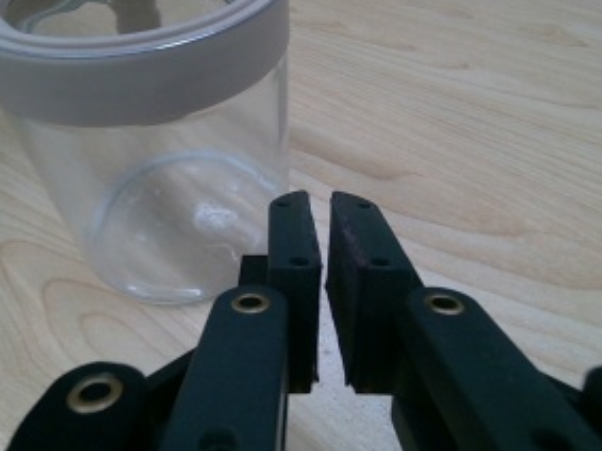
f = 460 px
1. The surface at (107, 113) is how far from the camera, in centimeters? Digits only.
9.3
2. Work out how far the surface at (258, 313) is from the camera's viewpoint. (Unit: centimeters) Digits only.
7.0
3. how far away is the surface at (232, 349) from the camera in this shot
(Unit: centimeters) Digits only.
6.1
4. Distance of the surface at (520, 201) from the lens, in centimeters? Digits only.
18.8
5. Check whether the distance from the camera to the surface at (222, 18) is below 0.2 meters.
Yes.
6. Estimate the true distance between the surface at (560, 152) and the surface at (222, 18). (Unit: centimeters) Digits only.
17.4
